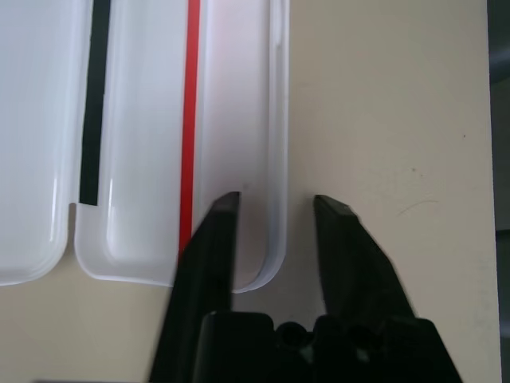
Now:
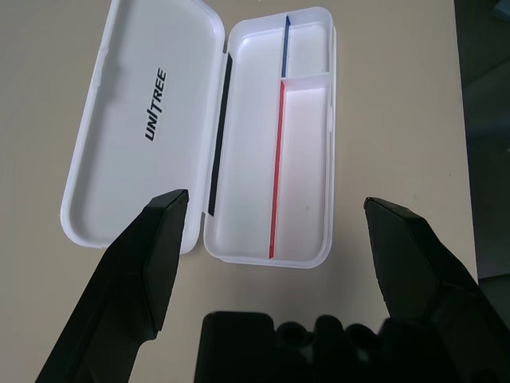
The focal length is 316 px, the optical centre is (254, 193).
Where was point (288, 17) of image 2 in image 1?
out of view
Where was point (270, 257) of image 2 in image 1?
hidden
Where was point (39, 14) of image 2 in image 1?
out of view
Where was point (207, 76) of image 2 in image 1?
out of view
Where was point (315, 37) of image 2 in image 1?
out of view
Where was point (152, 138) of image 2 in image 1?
out of view
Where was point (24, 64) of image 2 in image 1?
out of view
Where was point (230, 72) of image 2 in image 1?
out of view
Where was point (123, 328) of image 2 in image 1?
on the gripper
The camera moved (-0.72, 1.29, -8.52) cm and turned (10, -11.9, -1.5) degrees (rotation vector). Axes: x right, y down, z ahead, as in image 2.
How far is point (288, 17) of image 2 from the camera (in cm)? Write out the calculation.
In image 1: out of view, so can't triangulate
Depth ≈ 25.2 cm
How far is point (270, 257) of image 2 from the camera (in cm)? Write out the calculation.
In image 1: hidden, so can't triangulate
Depth ≈ 21.1 cm
